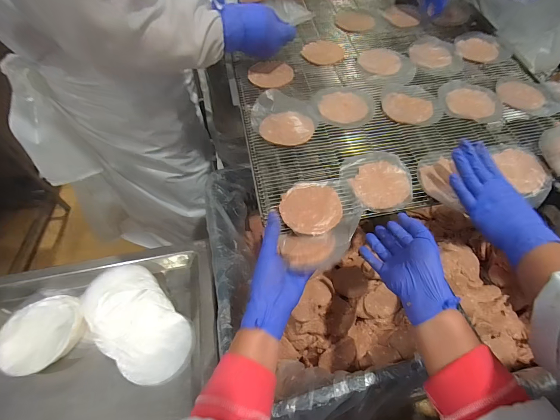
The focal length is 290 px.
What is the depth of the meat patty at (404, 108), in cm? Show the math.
Edges: (381, 103), (433, 114)
Real size ≈ 9.8 cm
Size in the image = √((433 - 381)² + (114 - 103)²) = 53 px
Distance = focal length · real size / size in the image = 290 · 9.8 / 53 = 53.6 cm
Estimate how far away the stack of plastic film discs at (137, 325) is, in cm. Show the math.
Edges: (99, 275), (175, 376)
Real size ≈ 22.6 cm
Size in the image = √((175 - 99)² + (376 - 275)²) = 126 px
Distance = focal length · real size / size in the image = 290 · 22.6 / 126 = 52.0 cm
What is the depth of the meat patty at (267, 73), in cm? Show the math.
Edges: (247, 76), (294, 74)
Real size ≈ 9.3 cm
Size in the image = √((294 - 247)² + (76 - 74)²) = 47 px
Distance = focal length · real size / size in the image = 290 · 9.3 / 47 = 57.4 cm
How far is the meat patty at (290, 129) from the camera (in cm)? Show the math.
Edges: (258, 128), (315, 128)
Real size ≈ 9.9 cm
Size in the image = 315 - 258 = 57 px
Distance = focal length · real size / size in the image = 290 · 9.9 / 57 = 50.4 cm
